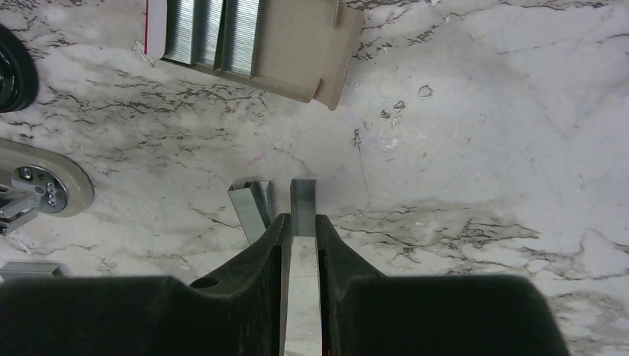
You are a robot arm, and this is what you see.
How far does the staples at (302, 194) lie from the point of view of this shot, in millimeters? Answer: 165 millimeters
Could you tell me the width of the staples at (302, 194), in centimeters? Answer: 1.3 centimeters
